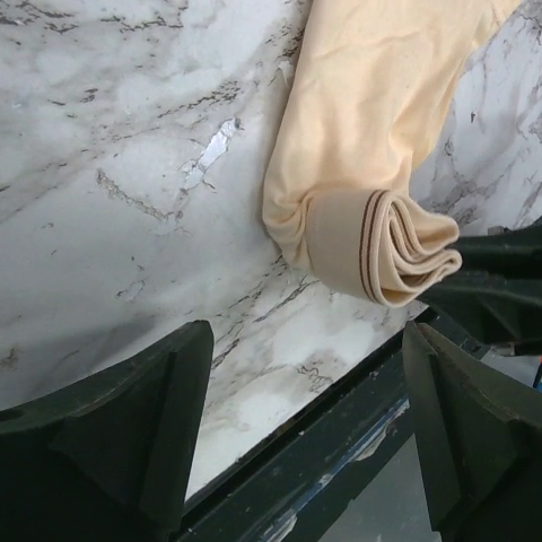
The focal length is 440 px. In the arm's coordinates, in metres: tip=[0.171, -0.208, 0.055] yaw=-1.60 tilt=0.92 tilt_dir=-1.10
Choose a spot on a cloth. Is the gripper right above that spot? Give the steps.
Cloth: at (382, 61)
Going straight down, the gripper lands at: (223, 289)
Offset right in the image ~ 0.072 m
Offset up in the image ~ 0.080 m
Image right, in the arm's axes = (cos(yaw), sin(yaw)) = (cos(-1.60), sin(-1.60)) = (-0.029, -1.000)
Image up, in the arm's axes = (-sin(yaw), cos(yaw)) = (1.000, -0.029)
Move = offset right * image right + offset up * image up = 0.072 * (-0.029, -1.000) + 0.080 * (1.000, -0.029) = (0.078, -0.074) m
Target = tip + move = (0.171, -0.208) + (0.078, -0.074) = (0.249, -0.282) m
Length of the move = sqrt(0.078**2 + (-0.074)**2) = 0.108 m
Lined up (within 0.02 m)? 0.108 >= 0.02, so no
